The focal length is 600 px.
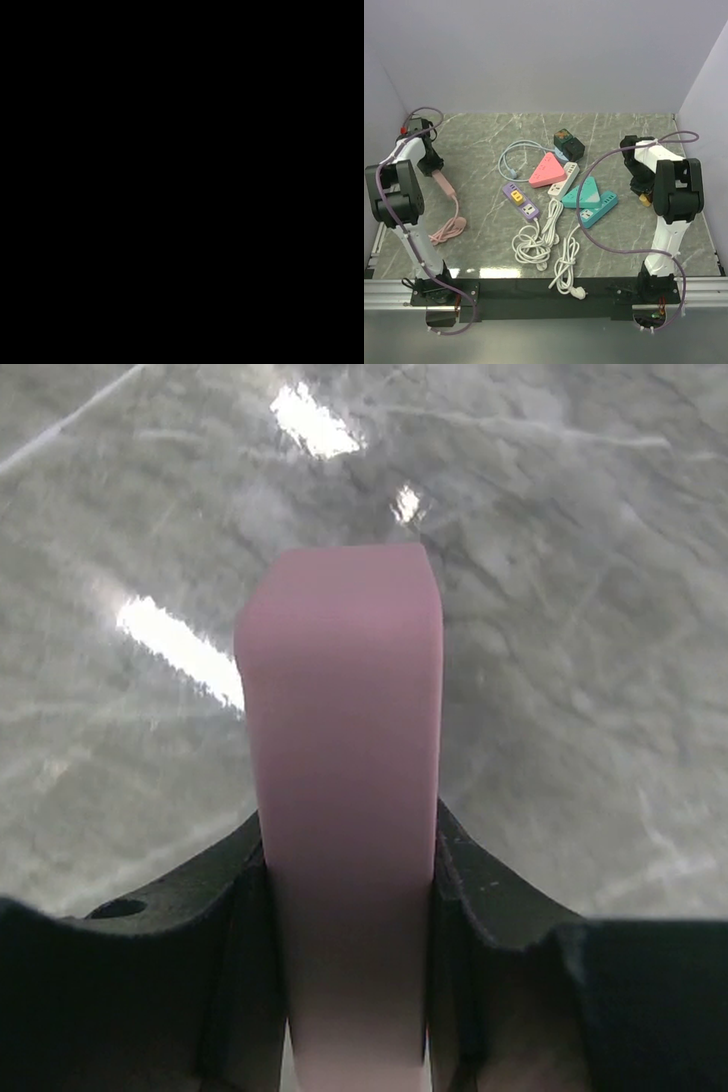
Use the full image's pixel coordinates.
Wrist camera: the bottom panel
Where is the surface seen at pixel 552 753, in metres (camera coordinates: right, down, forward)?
(0.066, 0.009, 0.205)

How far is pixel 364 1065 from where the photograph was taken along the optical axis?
115mm

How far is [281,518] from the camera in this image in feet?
0.577

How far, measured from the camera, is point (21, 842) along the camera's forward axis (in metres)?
0.213

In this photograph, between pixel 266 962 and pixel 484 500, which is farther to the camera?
pixel 484 500

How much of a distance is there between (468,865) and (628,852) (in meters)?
0.153

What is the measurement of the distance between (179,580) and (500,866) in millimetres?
135

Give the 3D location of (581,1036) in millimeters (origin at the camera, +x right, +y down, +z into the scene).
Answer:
(12, 17, 31)

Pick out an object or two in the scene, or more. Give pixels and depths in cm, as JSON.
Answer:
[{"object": "pink block", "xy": [346, 682], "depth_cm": 7.7}]

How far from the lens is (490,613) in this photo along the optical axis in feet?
0.614

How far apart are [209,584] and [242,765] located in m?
0.060

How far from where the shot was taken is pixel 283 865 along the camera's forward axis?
0.091 meters

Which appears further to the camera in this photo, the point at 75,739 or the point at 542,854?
the point at 542,854

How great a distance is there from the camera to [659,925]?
1.27 inches

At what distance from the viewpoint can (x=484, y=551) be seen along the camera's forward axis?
18.0 cm

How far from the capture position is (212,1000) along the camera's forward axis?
0.066 metres

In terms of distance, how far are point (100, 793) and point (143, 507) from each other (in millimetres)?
96

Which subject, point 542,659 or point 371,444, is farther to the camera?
point 542,659
